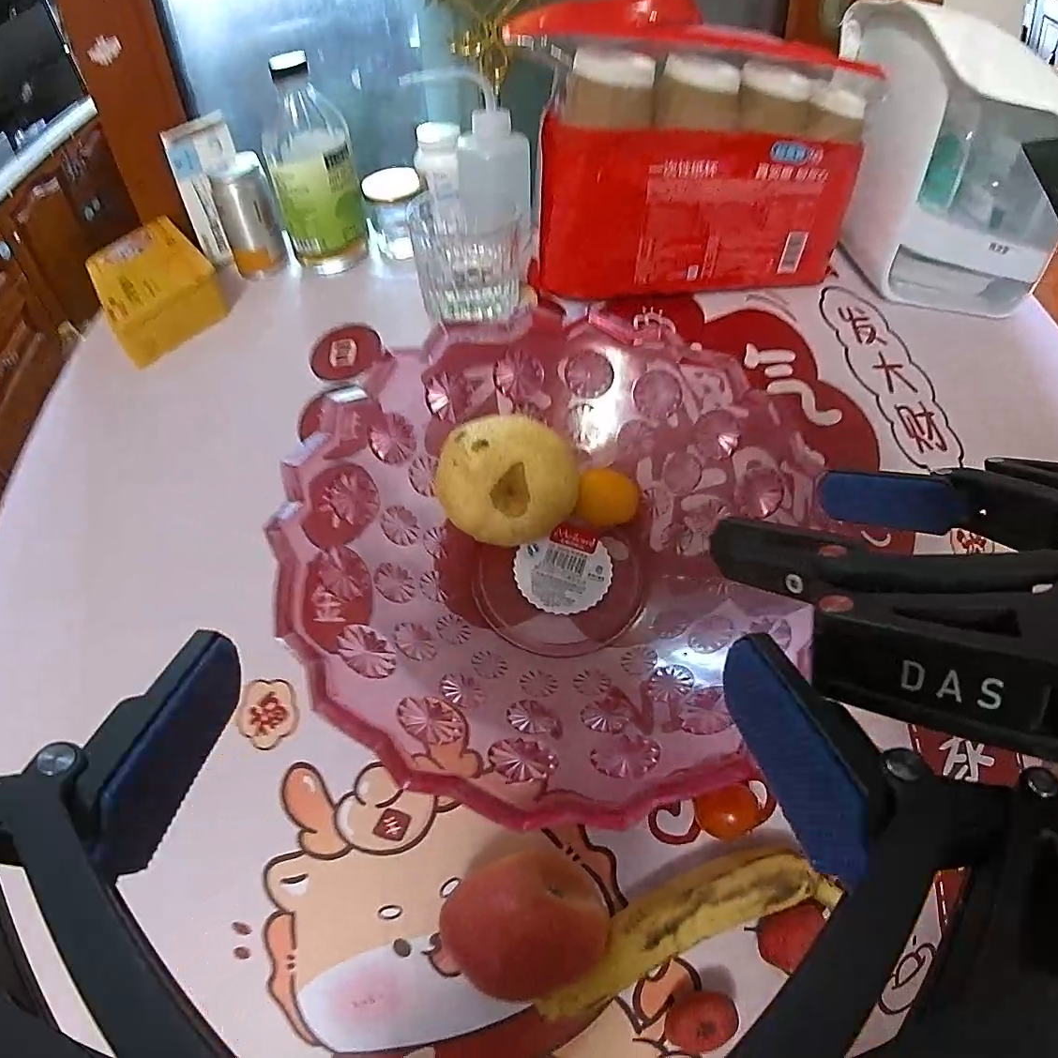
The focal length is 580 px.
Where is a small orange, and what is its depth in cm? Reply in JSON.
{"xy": [606, 492], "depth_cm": 30.6}
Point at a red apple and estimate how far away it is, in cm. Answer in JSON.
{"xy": [522, 924], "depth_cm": 16.3}
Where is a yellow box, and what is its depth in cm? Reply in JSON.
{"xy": [152, 280], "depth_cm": 43.7}
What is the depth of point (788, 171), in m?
0.344
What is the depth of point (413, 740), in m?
0.208
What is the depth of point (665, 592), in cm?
29.8
